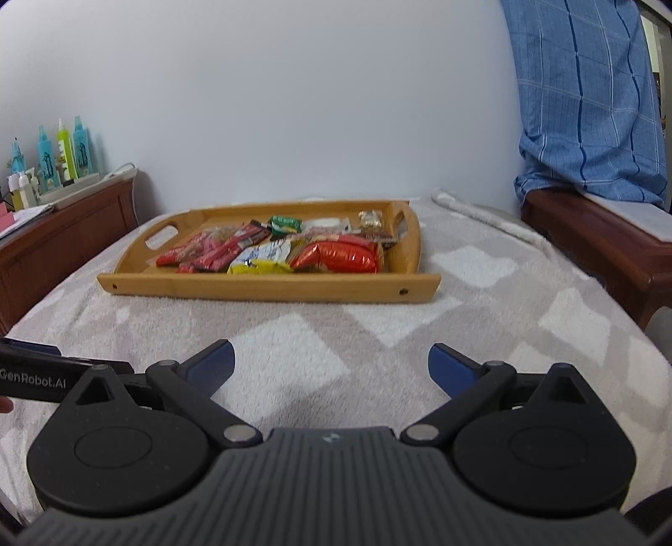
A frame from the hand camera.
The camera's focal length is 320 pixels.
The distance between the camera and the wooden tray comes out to 0.296 meters.
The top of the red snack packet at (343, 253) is 0.045 meters above the bed.
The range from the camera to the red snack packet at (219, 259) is 0.318 meters.
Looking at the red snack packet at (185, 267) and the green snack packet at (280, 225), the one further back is the green snack packet.
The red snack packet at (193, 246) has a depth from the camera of 0.345 meters.
